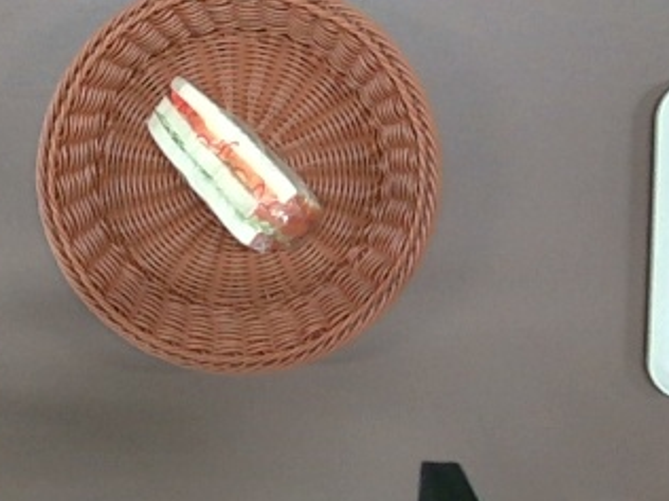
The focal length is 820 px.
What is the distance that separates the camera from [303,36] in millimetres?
583

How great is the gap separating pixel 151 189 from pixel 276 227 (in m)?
0.112

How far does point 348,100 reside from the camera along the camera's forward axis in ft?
1.986

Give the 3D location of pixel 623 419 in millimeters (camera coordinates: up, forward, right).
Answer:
(-138, 709, 235)

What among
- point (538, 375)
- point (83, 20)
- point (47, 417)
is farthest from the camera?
point (538, 375)

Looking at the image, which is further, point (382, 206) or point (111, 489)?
point (111, 489)

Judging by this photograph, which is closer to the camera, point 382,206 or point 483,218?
point 382,206

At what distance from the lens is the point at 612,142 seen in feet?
2.164

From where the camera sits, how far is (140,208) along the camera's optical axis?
60.5 centimetres

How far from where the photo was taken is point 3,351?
0.629m

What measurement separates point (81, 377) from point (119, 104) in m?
0.220

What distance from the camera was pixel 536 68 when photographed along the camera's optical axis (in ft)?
2.103

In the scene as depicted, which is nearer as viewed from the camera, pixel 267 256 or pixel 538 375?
pixel 267 256

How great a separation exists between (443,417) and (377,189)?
0.663ft

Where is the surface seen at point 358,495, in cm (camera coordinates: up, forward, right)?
(-20.1, 68.9, 1.8)

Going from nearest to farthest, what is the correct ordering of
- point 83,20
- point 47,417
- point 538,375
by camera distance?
1. point 83,20
2. point 47,417
3. point 538,375

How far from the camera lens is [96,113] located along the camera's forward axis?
0.566m

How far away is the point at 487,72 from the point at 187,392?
1.121 feet

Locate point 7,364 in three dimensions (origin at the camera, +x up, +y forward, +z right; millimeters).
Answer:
(-91, 631, -259)

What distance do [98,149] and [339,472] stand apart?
0.325 m

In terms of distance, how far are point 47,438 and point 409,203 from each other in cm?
34.3

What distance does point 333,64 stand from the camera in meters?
0.593

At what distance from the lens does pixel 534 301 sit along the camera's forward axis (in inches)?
26.65
